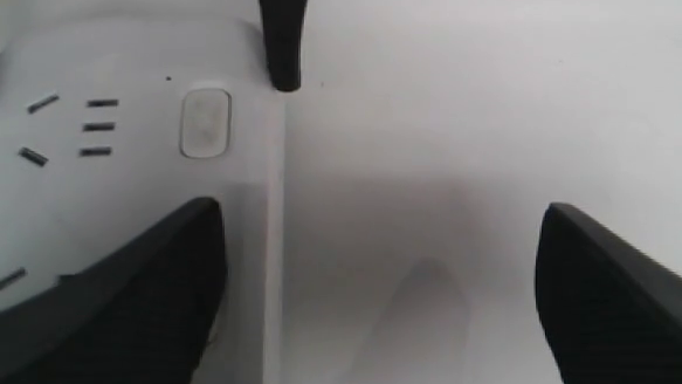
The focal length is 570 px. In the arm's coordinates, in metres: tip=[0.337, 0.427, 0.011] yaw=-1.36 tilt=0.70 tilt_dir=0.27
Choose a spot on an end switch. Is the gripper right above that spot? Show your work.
End switch: at (205, 123)
Where the gripper would land: (382, 279)
Error right in the picture ≈ -0.039 m
Error up in the picture ≈ 0.032 m
Picture right, in the arm's axes = (cos(yaw), sin(yaw)) = (cos(-1.36), sin(-1.36)) = (0.209, -0.978)
Picture up, in the arm's axes = (-sin(yaw), cos(yaw)) = (0.978, 0.209)
Move = error right × picture right + error up × picture up = -0.039 × (0.209, -0.978) + 0.032 × (0.978, 0.209) = (0.023, 0.045) m
Goal = tip + move = (0.337, 0.427) + (0.023, 0.045) = (0.360, 0.472) m
Distance to move = √(0.023² + 0.045²) = 0.051 m
Lined up (within 0.02 m)? 0.051 ≥ 0.02, so no
